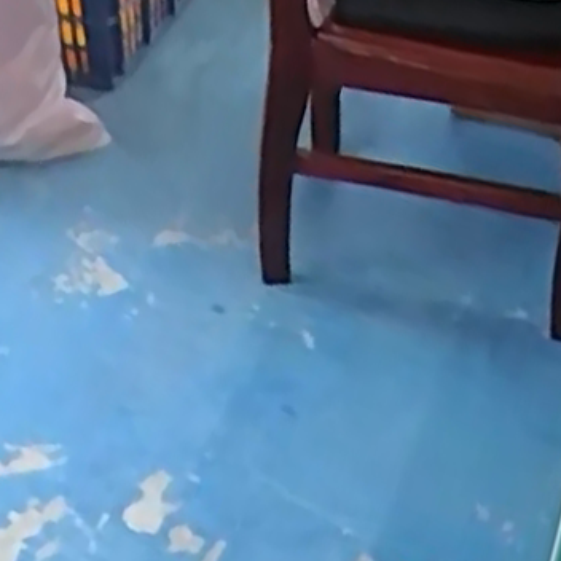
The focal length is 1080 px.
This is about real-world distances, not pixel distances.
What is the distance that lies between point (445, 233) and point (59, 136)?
2.429 feet

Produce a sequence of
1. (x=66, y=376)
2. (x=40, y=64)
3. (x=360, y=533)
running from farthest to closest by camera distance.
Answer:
(x=40, y=64), (x=66, y=376), (x=360, y=533)

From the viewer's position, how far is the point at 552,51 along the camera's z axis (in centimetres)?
128.3

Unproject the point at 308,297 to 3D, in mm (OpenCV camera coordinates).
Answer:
(42, 25, 1649)

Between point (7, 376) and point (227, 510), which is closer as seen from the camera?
point (227, 510)

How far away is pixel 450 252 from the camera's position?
1.542m

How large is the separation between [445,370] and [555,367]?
0.540ft

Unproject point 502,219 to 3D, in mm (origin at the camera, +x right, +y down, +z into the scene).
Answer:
(304, -84, 1476)

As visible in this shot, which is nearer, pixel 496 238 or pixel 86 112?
pixel 496 238

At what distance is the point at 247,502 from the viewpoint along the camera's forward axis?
1342mm

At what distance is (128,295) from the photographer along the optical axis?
161.4cm

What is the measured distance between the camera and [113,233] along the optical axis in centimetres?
177.2

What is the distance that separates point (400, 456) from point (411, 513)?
8.2 centimetres

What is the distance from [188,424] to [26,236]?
520 mm

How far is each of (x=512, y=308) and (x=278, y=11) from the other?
21.15 inches

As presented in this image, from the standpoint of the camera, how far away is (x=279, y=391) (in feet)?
4.818

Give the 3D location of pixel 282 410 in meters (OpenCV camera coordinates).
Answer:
(0.003, 0.171, 1.443)

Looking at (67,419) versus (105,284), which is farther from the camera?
(105,284)

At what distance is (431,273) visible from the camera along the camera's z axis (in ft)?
5.156

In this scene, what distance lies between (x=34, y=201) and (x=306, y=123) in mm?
522

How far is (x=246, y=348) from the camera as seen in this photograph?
60.25 inches

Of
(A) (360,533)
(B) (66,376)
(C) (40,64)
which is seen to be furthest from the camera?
(C) (40,64)

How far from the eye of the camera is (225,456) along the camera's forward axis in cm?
139.7
